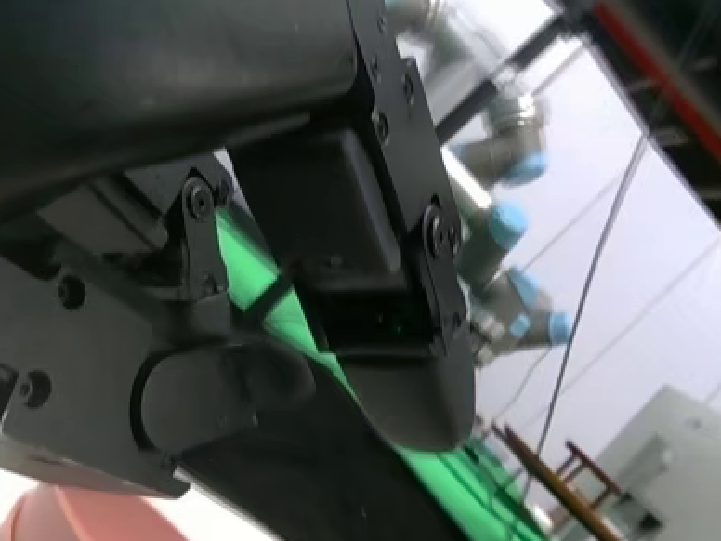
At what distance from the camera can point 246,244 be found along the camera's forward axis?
1.101m

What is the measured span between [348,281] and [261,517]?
0.885 metres

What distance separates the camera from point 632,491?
1687 millimetres

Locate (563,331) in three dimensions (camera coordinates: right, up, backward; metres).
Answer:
(0.455, -0.138, -1.641)

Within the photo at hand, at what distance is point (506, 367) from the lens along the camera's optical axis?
214.1cm

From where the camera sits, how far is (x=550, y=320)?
164.6cm

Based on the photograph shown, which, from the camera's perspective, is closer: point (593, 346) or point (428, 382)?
point (428, 382)

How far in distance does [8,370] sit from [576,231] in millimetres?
2263

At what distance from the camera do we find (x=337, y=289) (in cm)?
13.7

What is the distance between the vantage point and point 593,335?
2.238 metres

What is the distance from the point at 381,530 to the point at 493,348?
610mm

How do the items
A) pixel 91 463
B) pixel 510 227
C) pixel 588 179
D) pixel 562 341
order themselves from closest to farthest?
pixel 91 463 → pixel 510 227 → pixel 562 341 → pixel 588 179

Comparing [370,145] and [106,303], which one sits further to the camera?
[370,145]

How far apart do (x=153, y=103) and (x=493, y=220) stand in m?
1.319

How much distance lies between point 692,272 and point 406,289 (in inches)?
93.31

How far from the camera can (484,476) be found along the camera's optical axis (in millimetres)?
1279

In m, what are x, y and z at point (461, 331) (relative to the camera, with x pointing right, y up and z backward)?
(0.020, -0.012, -0.145)

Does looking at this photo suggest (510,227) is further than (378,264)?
Yes

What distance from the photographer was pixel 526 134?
1.821 meters

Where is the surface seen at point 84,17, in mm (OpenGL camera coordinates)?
(-23, 21, -61)

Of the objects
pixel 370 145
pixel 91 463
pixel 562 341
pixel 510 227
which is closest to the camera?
pixel 91 463

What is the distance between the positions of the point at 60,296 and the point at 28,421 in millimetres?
16

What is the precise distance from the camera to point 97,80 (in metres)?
0.062
